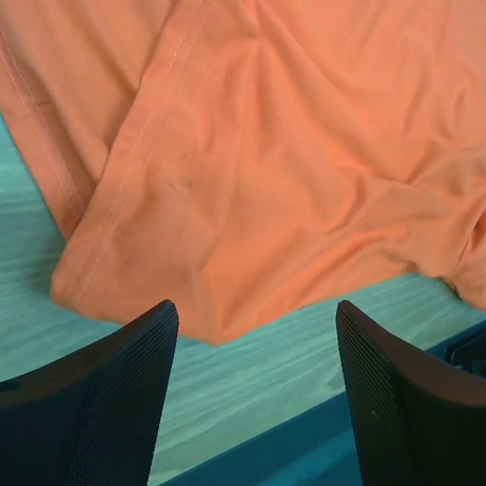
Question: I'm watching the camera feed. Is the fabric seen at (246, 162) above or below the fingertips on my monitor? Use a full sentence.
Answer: In the photo, the fabric seen at (246, 162) is above the fingertips.

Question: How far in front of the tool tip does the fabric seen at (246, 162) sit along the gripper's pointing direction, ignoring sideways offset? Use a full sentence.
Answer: Counting only the direction the gripper points, the fabric is ahead of the jaw tips by 14.4 centimeters.

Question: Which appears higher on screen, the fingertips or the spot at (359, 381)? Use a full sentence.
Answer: In the picture, the fingertips appear higher than the spot at (359, 381).

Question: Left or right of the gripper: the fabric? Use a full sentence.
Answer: With the gripper as reference, the fabric sits to the left.

